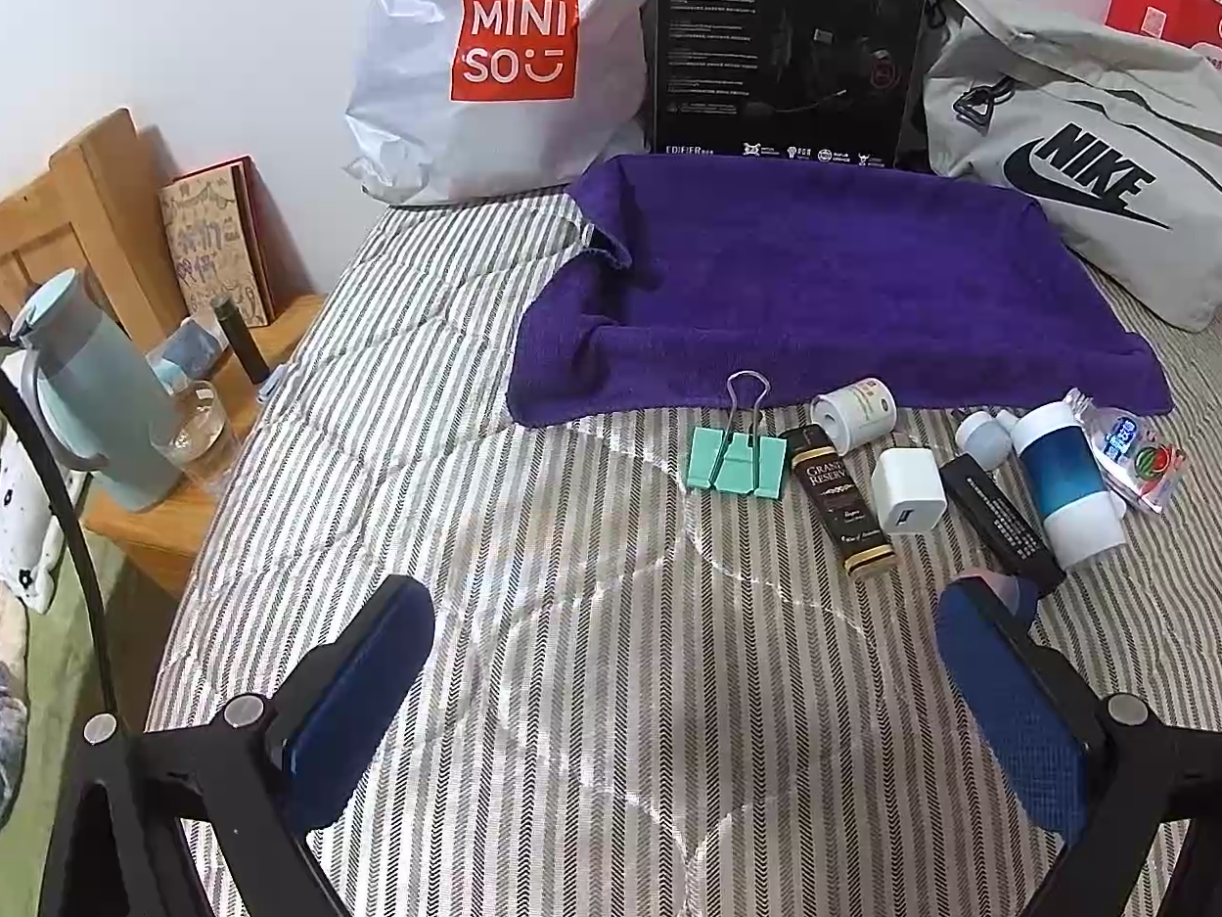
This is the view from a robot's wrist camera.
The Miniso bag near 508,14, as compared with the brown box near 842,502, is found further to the left in the image.
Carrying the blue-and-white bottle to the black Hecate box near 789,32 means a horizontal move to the left in the frame.
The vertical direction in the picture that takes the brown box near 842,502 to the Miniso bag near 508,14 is up.
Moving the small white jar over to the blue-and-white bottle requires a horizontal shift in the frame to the right.
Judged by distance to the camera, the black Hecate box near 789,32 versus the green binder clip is farther.
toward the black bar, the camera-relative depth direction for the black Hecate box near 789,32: closer
